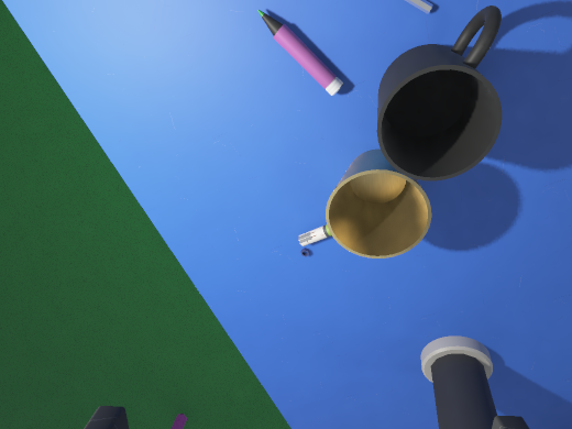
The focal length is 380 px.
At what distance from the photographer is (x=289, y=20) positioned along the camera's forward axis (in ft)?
1.111

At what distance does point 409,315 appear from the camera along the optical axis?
1.594 ft

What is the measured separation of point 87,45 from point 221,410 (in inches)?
100.98

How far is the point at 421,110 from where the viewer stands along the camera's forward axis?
34.9cm

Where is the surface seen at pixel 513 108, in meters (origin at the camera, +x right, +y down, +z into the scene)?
(0.204, -0.095, 0.335)

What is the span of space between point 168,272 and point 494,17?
1.843 metres

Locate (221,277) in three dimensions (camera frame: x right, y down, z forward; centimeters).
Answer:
(-8.9, 8.8, 52.1)

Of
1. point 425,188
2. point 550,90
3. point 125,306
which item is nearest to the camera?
point 550,90

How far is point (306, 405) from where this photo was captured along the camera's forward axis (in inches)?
25.16

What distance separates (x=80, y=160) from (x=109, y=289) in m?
0.764

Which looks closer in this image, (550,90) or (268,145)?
(550,90)

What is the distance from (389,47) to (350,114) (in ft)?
0.222

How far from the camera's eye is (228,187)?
44.2cm

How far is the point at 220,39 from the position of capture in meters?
0.359

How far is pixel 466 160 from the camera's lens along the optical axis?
284 millimetres

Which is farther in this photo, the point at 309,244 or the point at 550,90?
the point at 309,244

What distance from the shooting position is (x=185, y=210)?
1.552 ft
